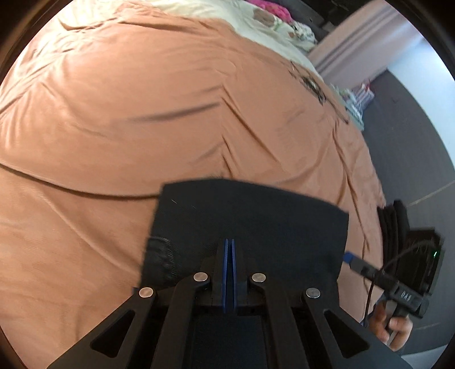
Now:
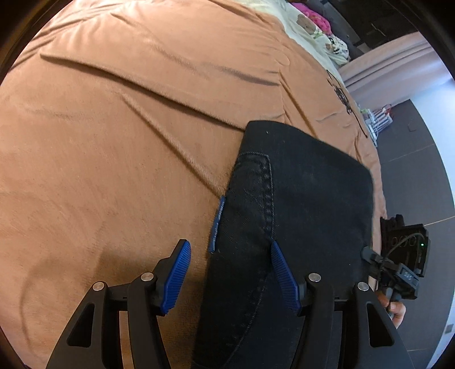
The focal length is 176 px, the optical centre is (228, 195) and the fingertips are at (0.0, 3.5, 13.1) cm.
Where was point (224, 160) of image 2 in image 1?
[139, 240]
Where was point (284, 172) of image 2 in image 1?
[191, 252]
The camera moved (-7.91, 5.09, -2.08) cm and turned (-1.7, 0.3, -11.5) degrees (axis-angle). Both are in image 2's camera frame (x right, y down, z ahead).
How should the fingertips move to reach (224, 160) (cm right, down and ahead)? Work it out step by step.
Match in image 1: (139, 240)
Lens distortion: too large to triangulate
Depth: about 15.7 cm
Right of the camera = (x - centre x) * depth / focal length = (224 - 228) * 15.7 / 176 = -0.4 cm
Down from the camera = (y - centre y) * depth / focal length = (160 - 195) * 15.7 / 176 = -3.1 cm
From the fingertips = (right, down, depth) - fingertips = (-0.4, -3.1, 15.7) - (0.0, 3.5, 13.1) = (-0.4, -6.6, 2.6) cm
Between the fingers? no
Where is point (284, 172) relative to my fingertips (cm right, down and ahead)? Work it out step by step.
Match in image 1: (191, 252)
Lens distortion: small
Corrected for the turn = (191, 252) rotated by (1.7, -0.3, 11.5) degrees = (180, 238)
Shift in x = 180 - 284 = -104 px
Pixels from centre = 180 - 228 = -48 px
Depth = (focal length * move right - pixels from centre * move ahead) / shift = (176 * (-7.91) - (-48) * (-2.08)) / (-104) = (-1392.16 - 99.84) / (-104) = -1492 / (-104) = 14.3 cm
Right of the camera: about 4.8 cm
Down from the camera: about -2.0 cm
From the fingertips = (right, down, depth) - fingertips = (4.8, -2.0, 14.3) - (0.0, 3.5, 13.1) = (4.8, -5.5, 1.2) cm
Between the fingers? no
